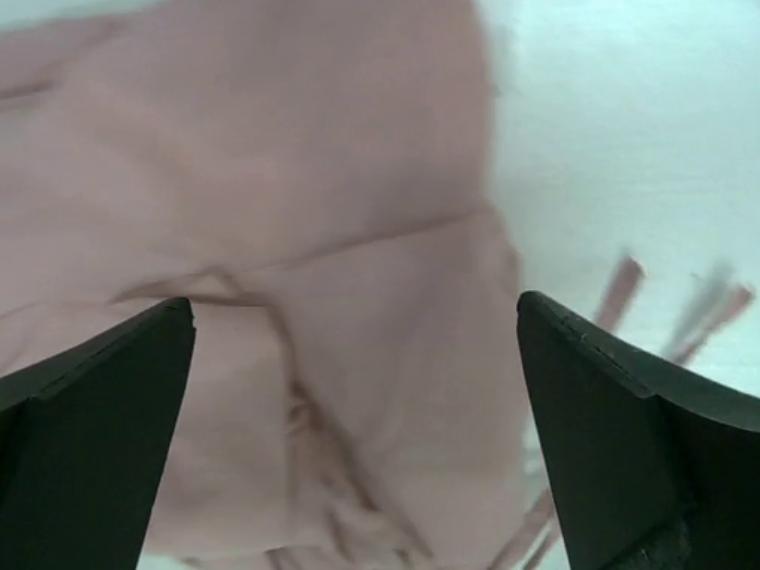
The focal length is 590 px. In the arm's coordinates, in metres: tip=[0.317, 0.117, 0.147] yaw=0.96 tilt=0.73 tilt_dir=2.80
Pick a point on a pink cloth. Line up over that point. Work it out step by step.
Pink cloth: at (298, 241)
Spot straight below the gripper: (424, 229)
Offset right in the image ≈ -0.055 m
Offset up in the image ≈ -0.005 m
Image right, in the arm's axes = (cos(yaw), sin(yaw)) = (cos(0.96), sin(0.96)) = (0.574, 0.819)
Image up, in the arm's axes = (-sin(yaw), cos(yaw)) = (-0.819, 0.574)
Move = offset right × image right + offset up × image up = -0.055 × (0.574, 0.819) + (-0.005) × (-0.819, 0.574) = (-0.027, -0.048) m
New position = tip + move = (0.317, 0.117) + (-0.027, -0.048) = (0.290, 0.069) m
Length of the move = √((-0.027)² + (-0.048)²) = 0.055 m
Already lined up (within 0.02 m)? 0.055 ≥ 0.02, so no
